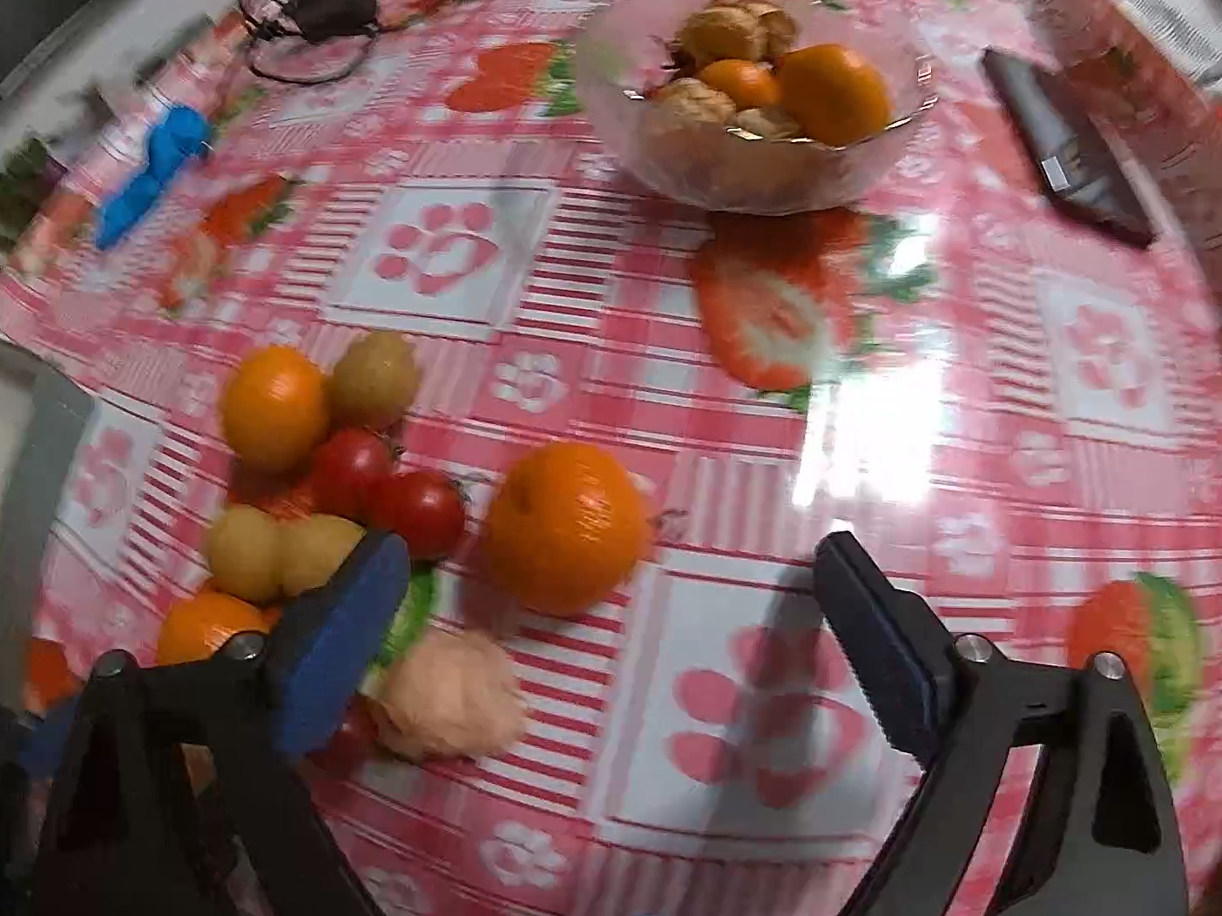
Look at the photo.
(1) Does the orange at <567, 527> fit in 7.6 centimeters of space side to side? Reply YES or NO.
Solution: YES
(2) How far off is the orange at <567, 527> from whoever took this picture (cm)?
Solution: approx. 9.9 centimeters
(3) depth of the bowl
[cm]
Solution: approx. 14.4 centimeters
